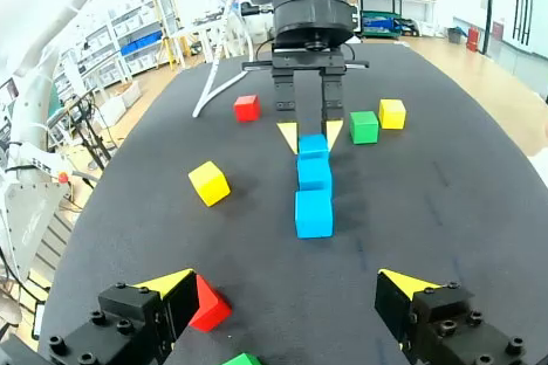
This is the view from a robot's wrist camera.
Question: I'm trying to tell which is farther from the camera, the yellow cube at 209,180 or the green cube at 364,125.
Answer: green cube

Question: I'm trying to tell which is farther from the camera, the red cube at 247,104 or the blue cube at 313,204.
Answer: red cube

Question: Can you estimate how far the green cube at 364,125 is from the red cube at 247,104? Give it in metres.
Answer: 0.17

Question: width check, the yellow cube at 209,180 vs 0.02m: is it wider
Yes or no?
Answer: Yes.

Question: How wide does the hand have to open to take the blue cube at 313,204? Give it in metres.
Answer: 0.03

